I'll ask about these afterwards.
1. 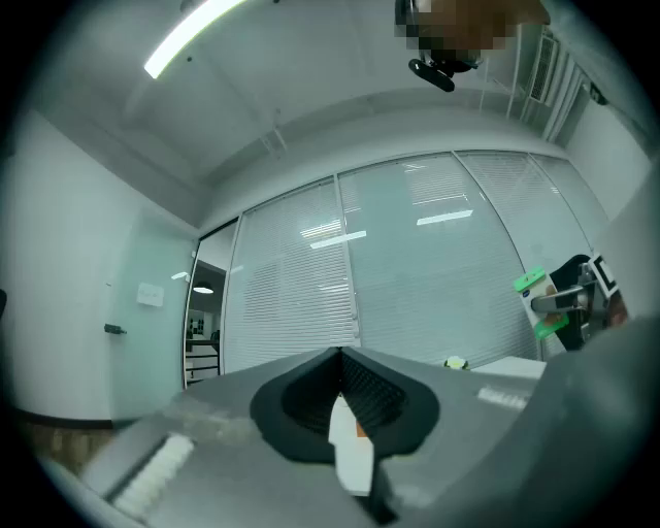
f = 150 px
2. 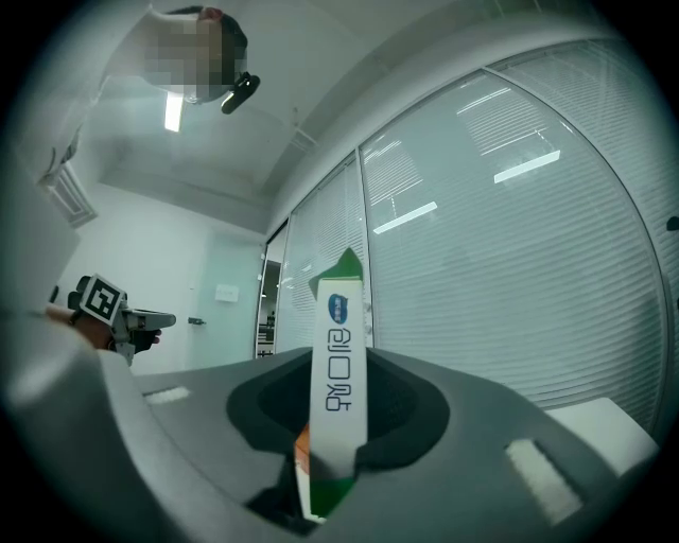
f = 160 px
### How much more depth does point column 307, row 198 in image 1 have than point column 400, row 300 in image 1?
approx. 47.4 cm

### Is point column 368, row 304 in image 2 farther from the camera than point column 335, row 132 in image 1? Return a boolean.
false

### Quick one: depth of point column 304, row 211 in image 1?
approx. 119.4 cm

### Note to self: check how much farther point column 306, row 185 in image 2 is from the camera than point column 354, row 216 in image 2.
approx. 62.6 cm

